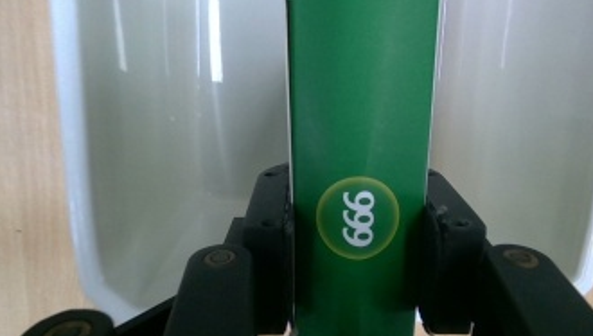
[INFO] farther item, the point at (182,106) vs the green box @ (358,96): point at (182,106)
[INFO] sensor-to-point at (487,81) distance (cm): 24
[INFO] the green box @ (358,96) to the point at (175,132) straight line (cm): 19
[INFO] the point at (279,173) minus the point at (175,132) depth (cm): -13
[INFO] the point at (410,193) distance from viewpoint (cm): 8
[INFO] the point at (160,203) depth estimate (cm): 25
